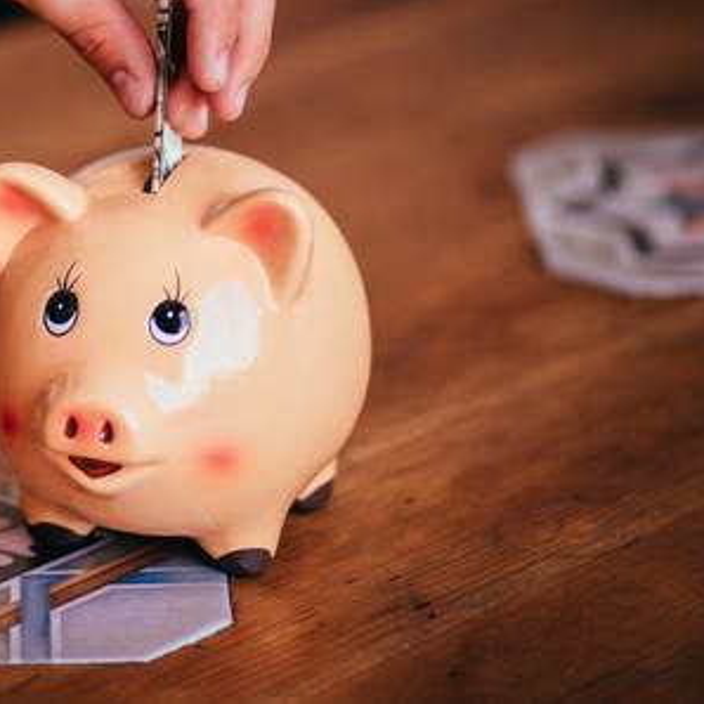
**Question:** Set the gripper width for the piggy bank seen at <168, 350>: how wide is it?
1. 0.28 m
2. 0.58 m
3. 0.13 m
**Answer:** 3.

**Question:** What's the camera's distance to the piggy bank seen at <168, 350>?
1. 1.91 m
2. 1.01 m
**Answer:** 2.

